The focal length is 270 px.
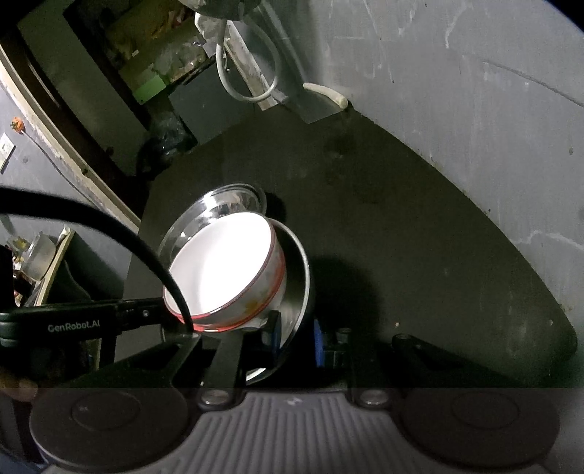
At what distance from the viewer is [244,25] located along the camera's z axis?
0.575m

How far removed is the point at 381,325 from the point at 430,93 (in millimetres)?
221

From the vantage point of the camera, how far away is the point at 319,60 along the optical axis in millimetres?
445

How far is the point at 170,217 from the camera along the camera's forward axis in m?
0.467

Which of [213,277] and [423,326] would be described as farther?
[423,326]

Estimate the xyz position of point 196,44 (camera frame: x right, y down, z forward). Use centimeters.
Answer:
(-72.8, -156.3, 147.4)

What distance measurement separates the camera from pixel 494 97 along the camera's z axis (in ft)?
0.423

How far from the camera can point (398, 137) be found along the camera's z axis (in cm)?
33.6

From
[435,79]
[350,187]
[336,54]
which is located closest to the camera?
[435,79]

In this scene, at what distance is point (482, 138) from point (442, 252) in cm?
10.8

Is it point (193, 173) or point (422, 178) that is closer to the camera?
point (422, 178)

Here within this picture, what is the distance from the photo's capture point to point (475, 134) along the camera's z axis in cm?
17.7

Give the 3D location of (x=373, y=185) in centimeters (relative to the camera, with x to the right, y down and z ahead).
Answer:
(9.2, -7.8, 29.6)

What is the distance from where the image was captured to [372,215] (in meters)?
0.271

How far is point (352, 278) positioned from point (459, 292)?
0.096 metres

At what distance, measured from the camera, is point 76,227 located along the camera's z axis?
0.901 m

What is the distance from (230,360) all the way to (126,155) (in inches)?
90.00

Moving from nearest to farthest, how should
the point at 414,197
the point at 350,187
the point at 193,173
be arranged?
the point at 414,197, the point at 350,187, the point at 193,173

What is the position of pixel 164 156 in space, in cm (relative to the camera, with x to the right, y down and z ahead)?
(-90.5, -67.5, 165.1)

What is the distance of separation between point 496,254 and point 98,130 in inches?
89.32

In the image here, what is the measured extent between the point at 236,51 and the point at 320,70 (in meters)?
0.399

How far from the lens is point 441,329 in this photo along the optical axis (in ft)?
0.580

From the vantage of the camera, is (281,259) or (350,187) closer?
(281,259)
